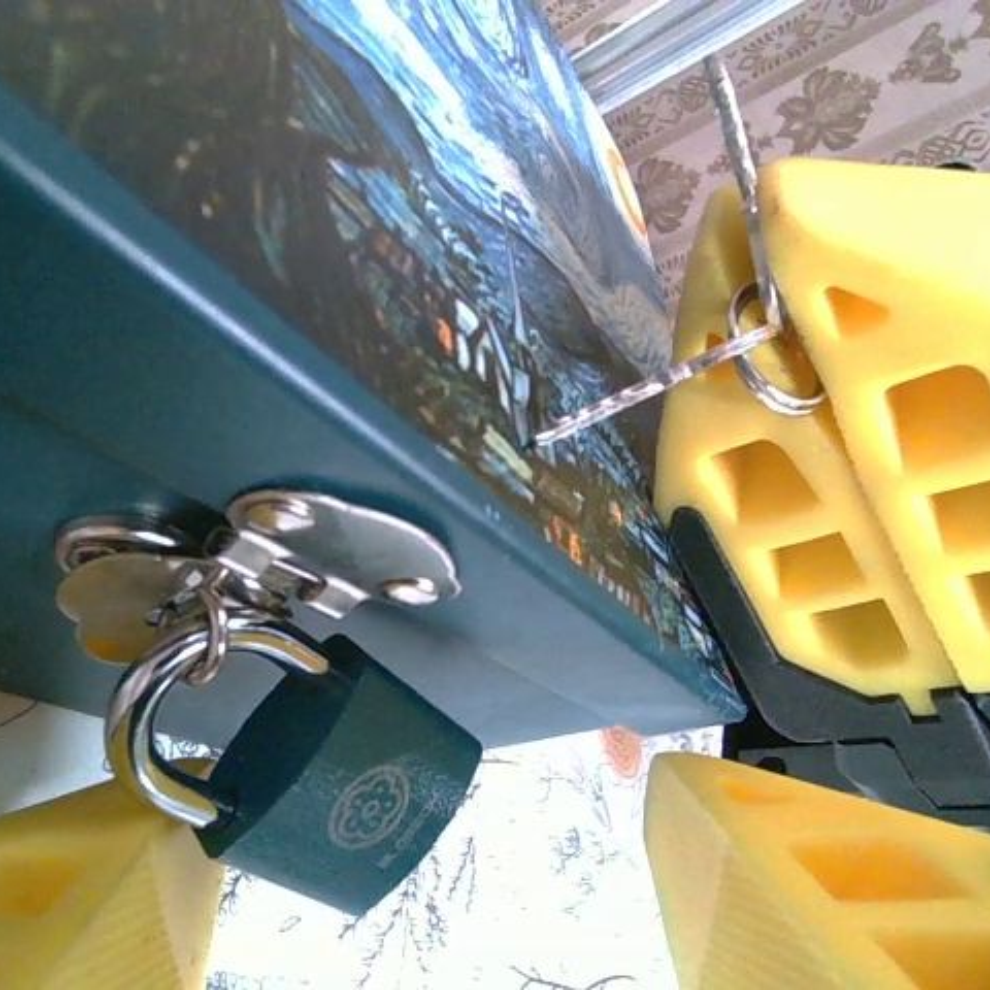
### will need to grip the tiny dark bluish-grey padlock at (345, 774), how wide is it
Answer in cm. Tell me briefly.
Somewhere near 2.2 cm.

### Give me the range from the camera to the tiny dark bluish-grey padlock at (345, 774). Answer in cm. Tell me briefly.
Close to 7.2 cm.

